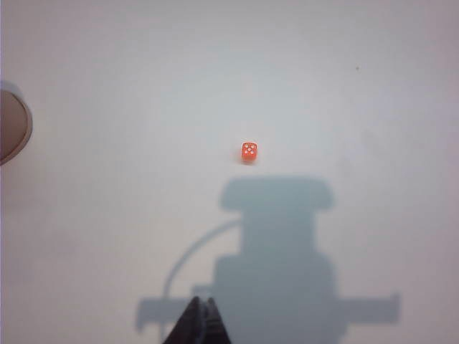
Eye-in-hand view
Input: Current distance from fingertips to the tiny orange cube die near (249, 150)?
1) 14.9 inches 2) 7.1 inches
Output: 2)
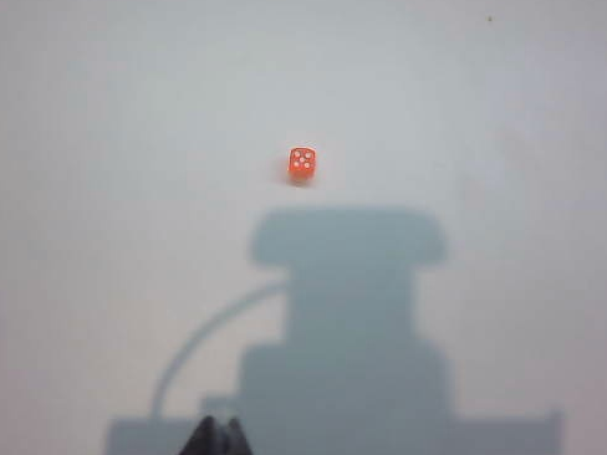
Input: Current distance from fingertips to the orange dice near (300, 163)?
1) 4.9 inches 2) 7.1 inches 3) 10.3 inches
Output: 2)
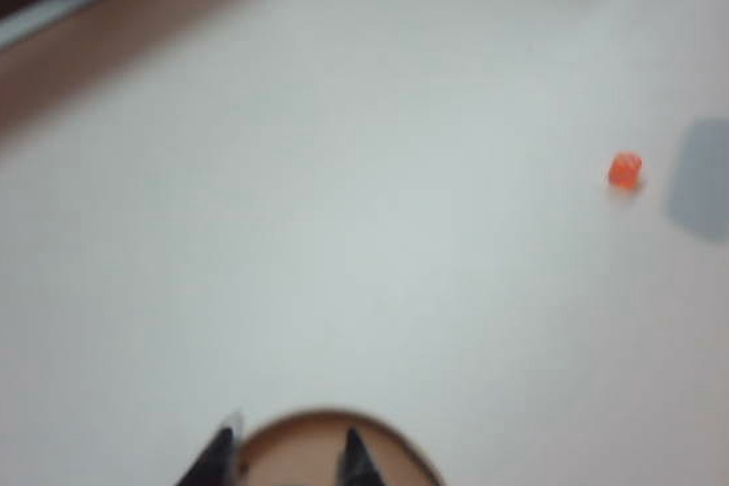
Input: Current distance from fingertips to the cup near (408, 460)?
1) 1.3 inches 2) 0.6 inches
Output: 1)
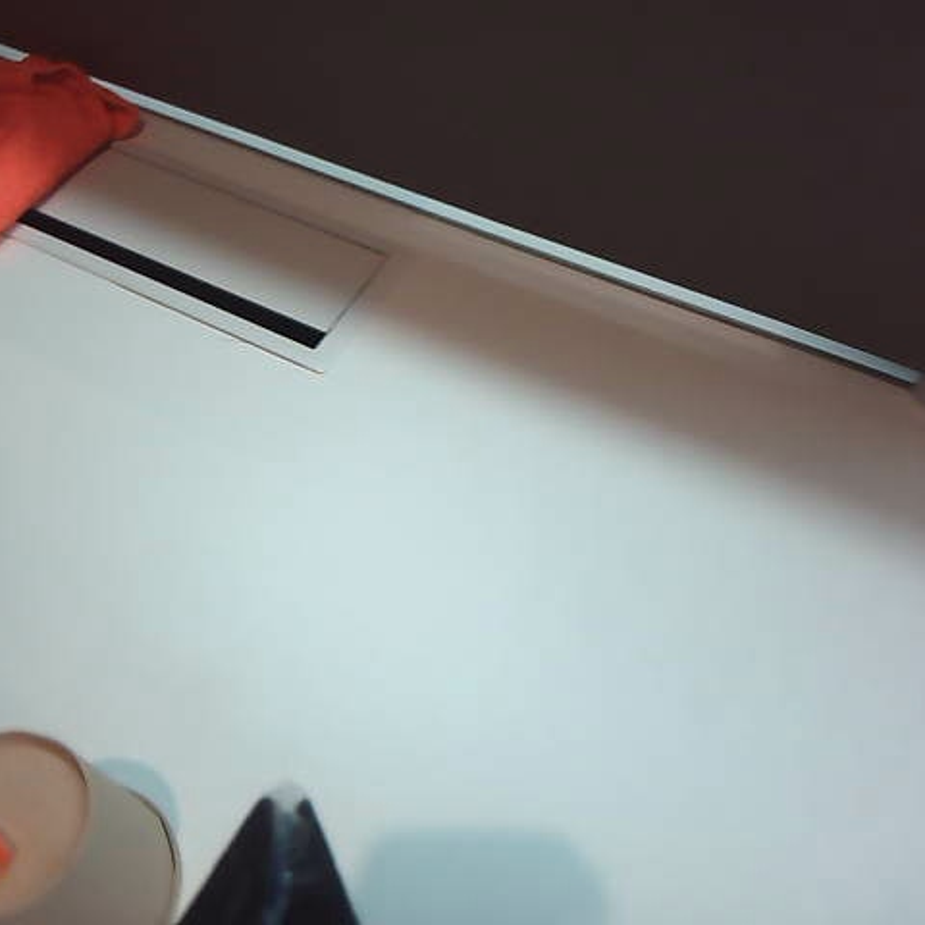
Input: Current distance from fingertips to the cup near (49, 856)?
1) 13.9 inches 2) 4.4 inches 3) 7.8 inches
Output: 3)
